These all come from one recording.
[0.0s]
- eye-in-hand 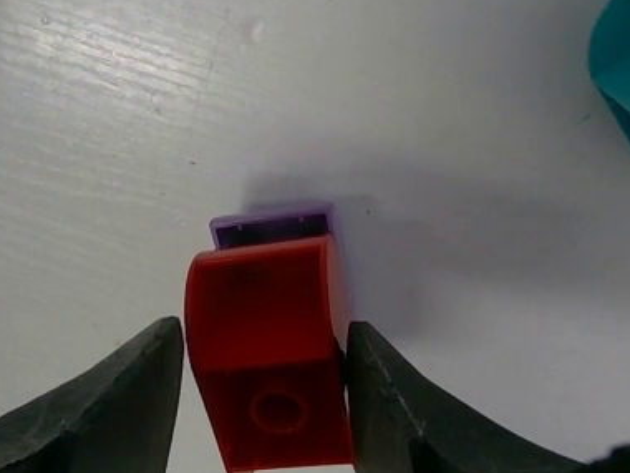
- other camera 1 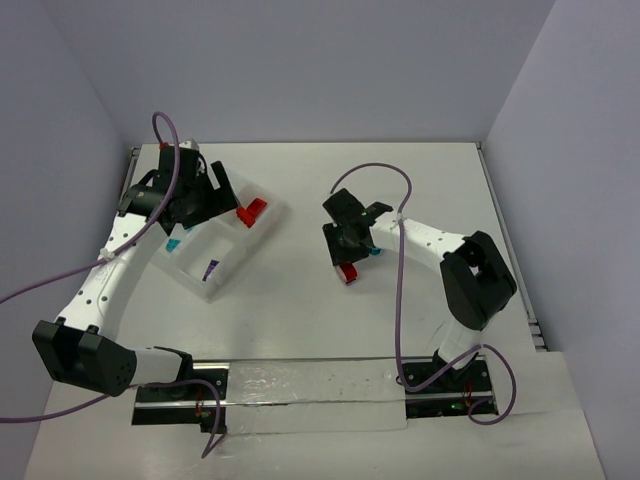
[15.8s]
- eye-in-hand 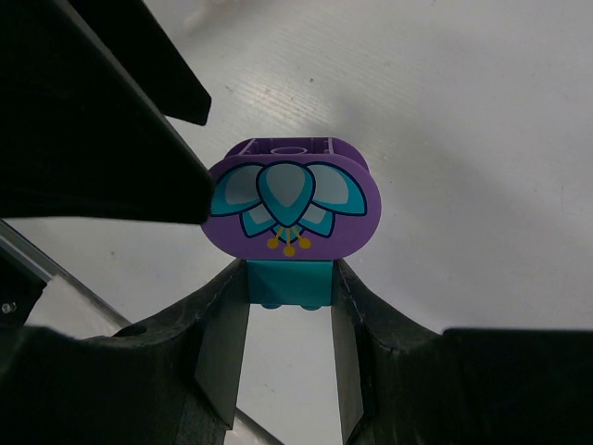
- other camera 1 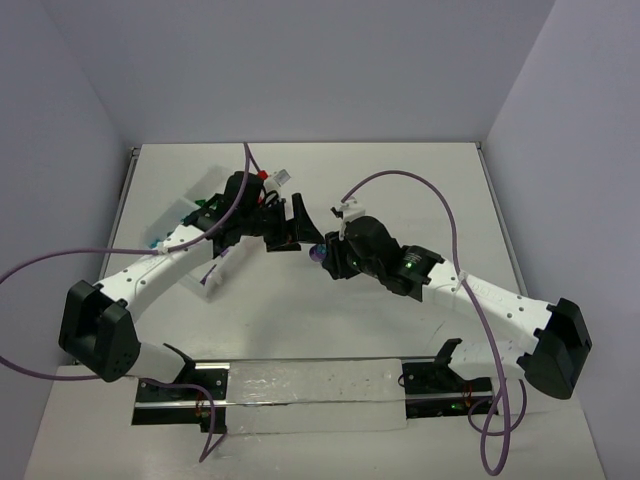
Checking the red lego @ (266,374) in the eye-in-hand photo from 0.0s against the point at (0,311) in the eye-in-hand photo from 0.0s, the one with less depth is the red lego @ (266,374) in the eye-in-hand photo from 0.0s.
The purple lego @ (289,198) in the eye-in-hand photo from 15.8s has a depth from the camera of 0.120 metres.
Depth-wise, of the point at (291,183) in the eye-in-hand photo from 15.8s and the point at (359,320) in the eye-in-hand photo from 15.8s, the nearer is the point at (359,320) in the eye-in-hand photo from 15.8s.
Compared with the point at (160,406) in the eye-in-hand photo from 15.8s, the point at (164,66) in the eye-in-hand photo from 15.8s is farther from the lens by 0.084 metres.
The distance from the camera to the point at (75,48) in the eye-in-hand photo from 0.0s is 0.169 metres.
